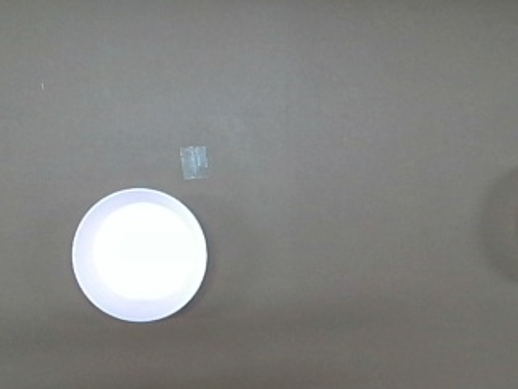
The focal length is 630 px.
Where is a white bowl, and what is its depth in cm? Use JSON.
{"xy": [139, 243], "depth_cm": 59.7}
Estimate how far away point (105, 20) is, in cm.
58.6
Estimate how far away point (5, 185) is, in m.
0.592
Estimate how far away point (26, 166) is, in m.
0.592
